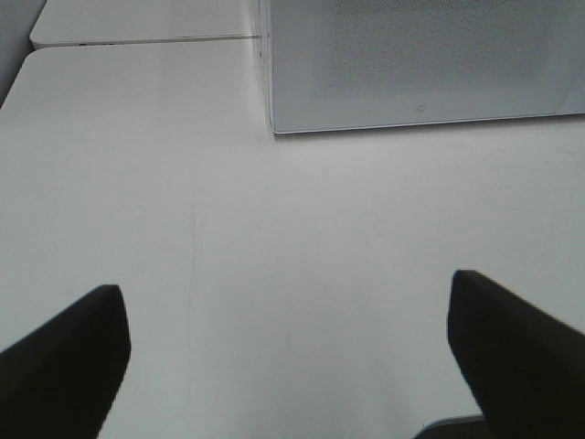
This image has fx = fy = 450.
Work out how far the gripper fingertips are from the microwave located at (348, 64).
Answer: roughly 40.8cm
